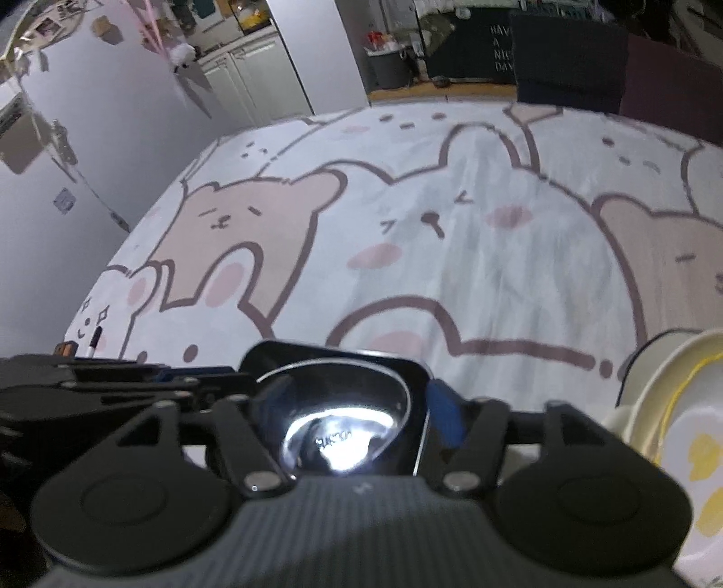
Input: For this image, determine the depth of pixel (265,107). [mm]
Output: Pixel (265,107) is at a depth of 2216 mm.
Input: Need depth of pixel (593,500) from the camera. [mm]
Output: The distance between the lens and pixel (593,500) is 43 mm.
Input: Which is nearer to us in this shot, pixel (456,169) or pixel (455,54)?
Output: Checking pixel (456,169) against pixel (455,54), the one with less depth is pixel (456,169).
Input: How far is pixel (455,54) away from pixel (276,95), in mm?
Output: The distance of pixel (455,54) from pixel (276,95) is about 1324 mm.
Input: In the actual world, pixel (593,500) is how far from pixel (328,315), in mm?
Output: distance from pixel (593,500) to pixel (328,315) is roughly 265 mm
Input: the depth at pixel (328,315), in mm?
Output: The estimated depth of pixel (328,315) from the camera is 296 mm.
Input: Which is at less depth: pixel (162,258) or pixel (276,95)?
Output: Of the two, pixel (162,258) and pixel (276,95), the one nearest the camera is pixel (162,258).
